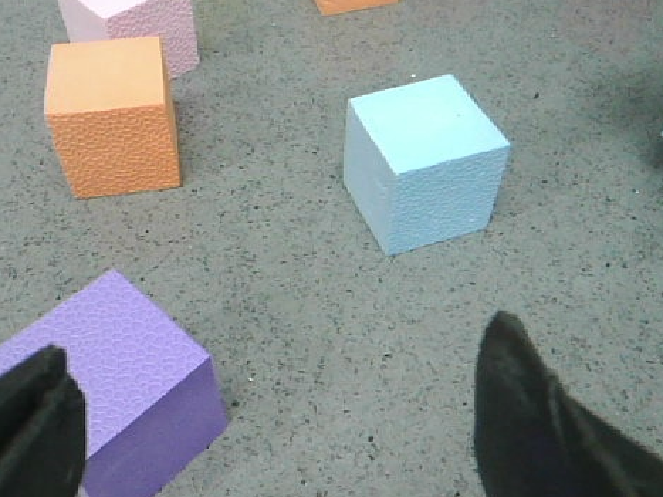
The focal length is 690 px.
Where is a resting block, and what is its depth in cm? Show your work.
Pixel: (425, 154)
Opposite edges: (404, 85), (448, 238)
Size in pixels = sqrt((448 - 404)**2 + (238 - 85)**2) = 159 px
Actual size ~ 8.1 cm
Depth = focal length * actual size / size in pixels = 690 * 8.1 / 159 = 35.2 cm
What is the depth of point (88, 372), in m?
0.250
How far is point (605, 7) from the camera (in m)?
0.504
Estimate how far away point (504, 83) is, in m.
0.450
